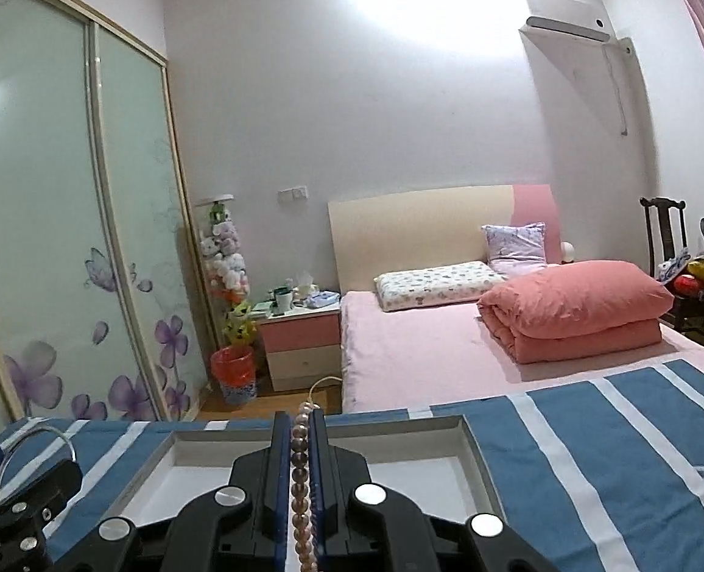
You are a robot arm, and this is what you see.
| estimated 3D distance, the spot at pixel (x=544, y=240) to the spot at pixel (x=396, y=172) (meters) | 1.0 |
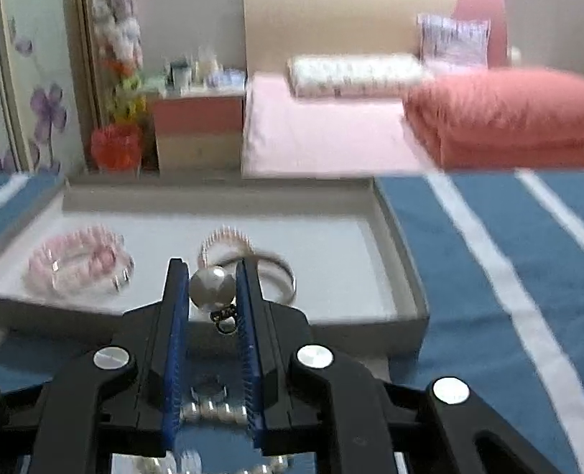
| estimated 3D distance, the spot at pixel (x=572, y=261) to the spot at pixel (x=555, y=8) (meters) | 2.6 |
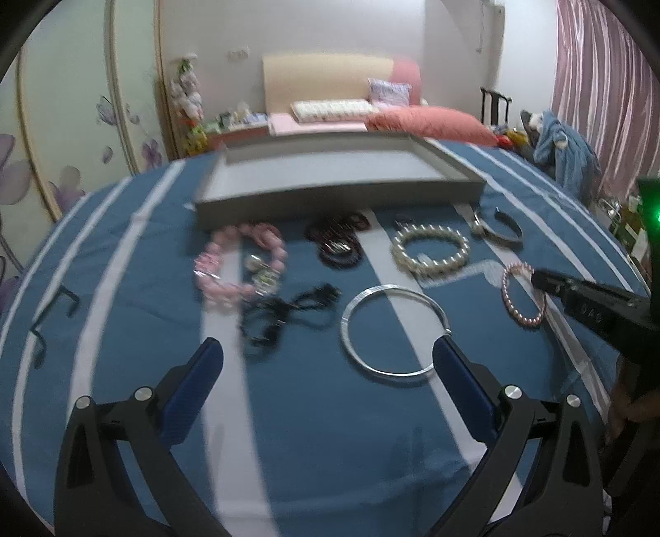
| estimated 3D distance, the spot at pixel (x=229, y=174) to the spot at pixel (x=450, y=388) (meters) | 0.4 |
